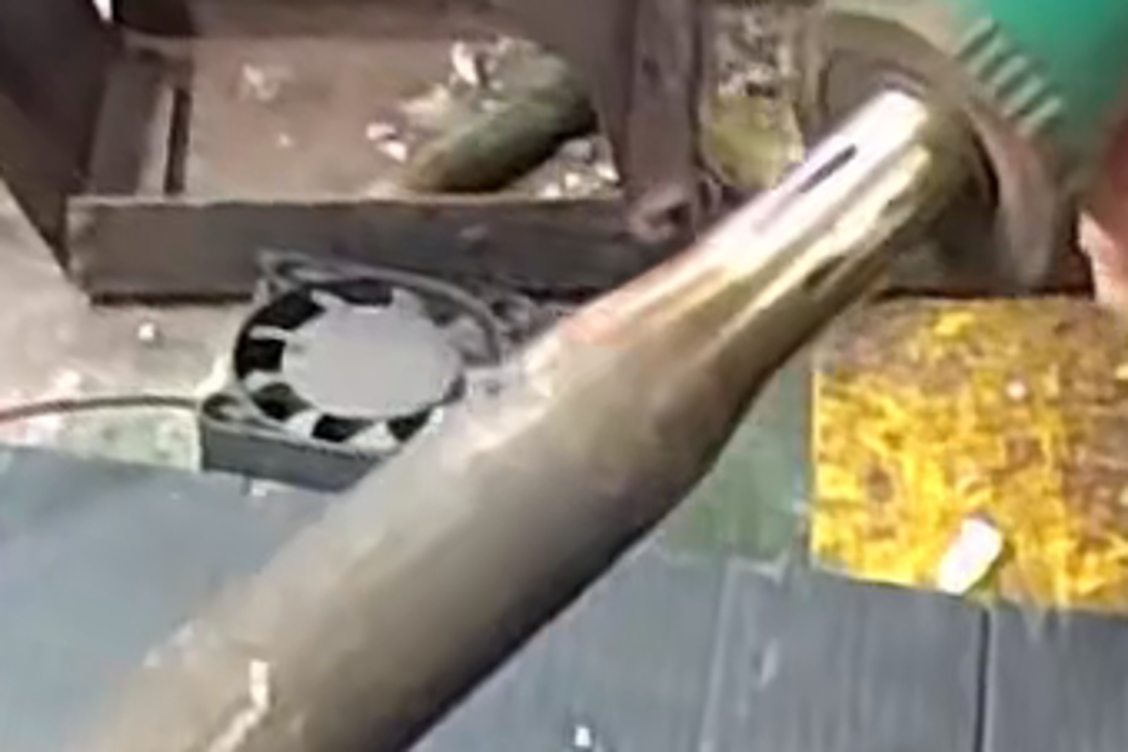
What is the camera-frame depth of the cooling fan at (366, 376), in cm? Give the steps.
Opposite edges: (232, 336), (527, 336)
True span parallel to the image plane ≈ 4.2 cm
Span in the image = 527 - 232 = 295 px
Focal length ≈ 2250 px
Distance from the camera = focal length × true span / span in the image = 2250 × 4.2 / 295 = 32.0 cm
